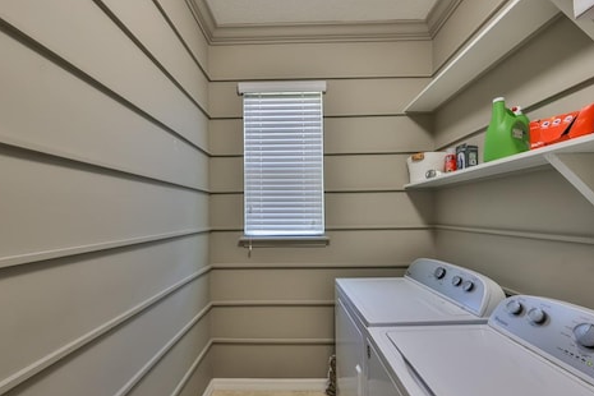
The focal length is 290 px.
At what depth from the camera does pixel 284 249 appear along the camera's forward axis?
219 centimetres

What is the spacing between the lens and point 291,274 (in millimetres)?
2178

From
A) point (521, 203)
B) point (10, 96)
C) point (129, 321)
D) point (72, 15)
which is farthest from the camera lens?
point (521, 203)

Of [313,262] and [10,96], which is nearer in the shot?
[10,96]

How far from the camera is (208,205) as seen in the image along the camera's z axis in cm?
220

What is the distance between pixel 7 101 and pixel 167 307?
109 cm

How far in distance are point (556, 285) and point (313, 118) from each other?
5.59ft

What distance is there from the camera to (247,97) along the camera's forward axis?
2.25 m

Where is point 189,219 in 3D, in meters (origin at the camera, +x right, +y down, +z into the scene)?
(-0.67, 0.14, 1.78)

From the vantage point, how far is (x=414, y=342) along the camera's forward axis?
1.03 metres

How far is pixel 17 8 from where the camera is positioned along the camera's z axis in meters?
0.70

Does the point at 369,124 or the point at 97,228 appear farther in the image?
the point at 369,124

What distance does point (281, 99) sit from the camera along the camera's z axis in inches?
88.4

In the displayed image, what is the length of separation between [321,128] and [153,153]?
125 centimetres

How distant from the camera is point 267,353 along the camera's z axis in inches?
84.5

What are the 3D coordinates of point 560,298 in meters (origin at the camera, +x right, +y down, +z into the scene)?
(1.02, 0.39, 1.12)

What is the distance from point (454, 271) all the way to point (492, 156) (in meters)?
0.68

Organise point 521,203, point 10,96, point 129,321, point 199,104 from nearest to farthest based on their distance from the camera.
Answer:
point 10,96 → point 129,321 → point 521,203 → point 199,104

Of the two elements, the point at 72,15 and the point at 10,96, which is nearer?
the point at 10,96

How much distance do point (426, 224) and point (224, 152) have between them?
5.34 ft

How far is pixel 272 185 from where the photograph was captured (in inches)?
88.1

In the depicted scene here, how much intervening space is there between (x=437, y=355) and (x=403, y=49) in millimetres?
2101

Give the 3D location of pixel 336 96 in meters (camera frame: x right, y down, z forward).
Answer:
(0.30, -0.77, 2.24)
